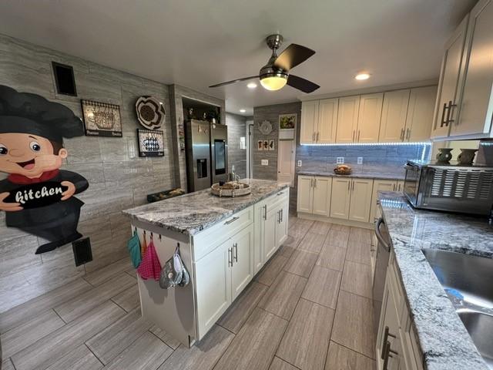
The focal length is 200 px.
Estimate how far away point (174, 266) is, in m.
1.307
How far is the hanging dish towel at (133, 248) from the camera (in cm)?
153.6
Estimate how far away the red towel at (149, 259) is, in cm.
146.3
